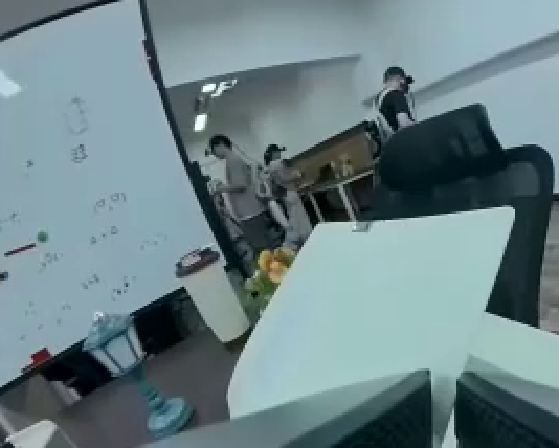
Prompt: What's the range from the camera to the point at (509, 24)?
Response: 178.3 cm

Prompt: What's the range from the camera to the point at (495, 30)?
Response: 192.6 cm

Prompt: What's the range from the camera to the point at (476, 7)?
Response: 199.1 cm

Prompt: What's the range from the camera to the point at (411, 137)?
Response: 73.1 cm

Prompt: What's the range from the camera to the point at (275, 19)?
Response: 317.9 cm

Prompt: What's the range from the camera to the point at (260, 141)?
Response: 498.9 cm

